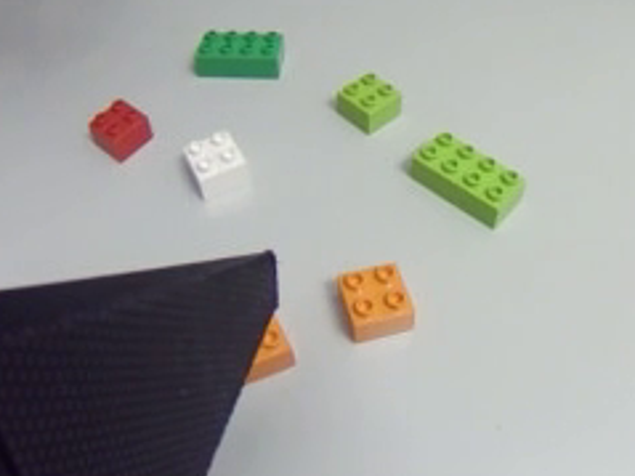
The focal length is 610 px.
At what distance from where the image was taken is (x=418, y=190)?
36.4cm

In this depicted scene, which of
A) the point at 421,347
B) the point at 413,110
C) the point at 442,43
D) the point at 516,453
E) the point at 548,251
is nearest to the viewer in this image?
the point at 516,453

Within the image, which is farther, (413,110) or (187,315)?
(413,110)

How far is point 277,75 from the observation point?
434mm

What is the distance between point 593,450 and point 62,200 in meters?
0.337

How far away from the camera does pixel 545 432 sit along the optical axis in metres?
0.267

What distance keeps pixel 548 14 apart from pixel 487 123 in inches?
6.56

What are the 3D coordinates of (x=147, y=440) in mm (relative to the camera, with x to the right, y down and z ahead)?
(-24, 28, 79)

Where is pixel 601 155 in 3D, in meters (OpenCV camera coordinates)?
(0.190, -0.052, 0.373)

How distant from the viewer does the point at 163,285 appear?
85mm

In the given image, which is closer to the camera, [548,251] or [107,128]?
[548,251]

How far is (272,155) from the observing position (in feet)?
1.273

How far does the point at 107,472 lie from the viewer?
70 mm

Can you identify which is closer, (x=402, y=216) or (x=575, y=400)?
(x=575, y=400)

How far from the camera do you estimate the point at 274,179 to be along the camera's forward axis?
1.235 ft

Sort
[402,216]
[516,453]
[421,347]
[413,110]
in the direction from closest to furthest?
[516,453] → [421,347] → [402,216] → [413,110]

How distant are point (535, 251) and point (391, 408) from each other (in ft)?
0.413

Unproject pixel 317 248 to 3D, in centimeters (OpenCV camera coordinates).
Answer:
(0.0, 0.6, 34.3)

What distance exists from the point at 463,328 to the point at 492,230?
69mm

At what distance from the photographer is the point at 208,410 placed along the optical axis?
95 millimetres

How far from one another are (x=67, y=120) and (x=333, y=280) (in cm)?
23.8

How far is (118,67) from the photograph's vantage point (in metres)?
0.453

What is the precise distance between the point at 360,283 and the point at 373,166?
4.06 inches
